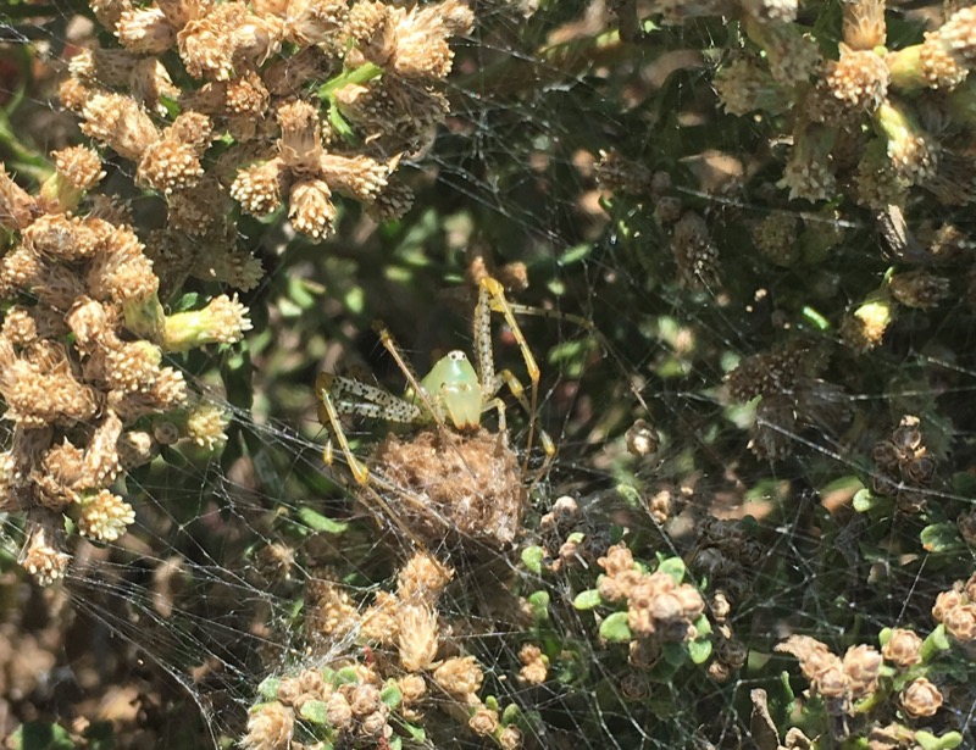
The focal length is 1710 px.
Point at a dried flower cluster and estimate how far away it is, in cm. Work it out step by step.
Location: (785, 396)
Opposite edges: (777, 349), (788, 454)
Span in pixels = √((788 − 777)² + (454 − 349)²) = 106 px
True span ≈ 1.3 cm
Distance = focal length × true span / span in pixels = 1710 × 1.3 / 106 = 21.0 cm
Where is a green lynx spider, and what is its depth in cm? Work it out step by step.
Location: (437, 387)
Opposite edges: (322, 423), (534, 357)
Span in pixels = √((534 − 322)² + (423 − 357)²) = 222 px
True span ≈ 3.0 cm
Distance = focal length × true span / span in pixels = 1710 × 3.0 / 222 = 23.1 cm
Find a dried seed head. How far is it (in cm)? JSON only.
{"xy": [907, 144], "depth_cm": 18.1}
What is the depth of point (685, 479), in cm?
22.3
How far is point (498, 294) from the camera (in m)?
0.23
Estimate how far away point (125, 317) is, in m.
0.20
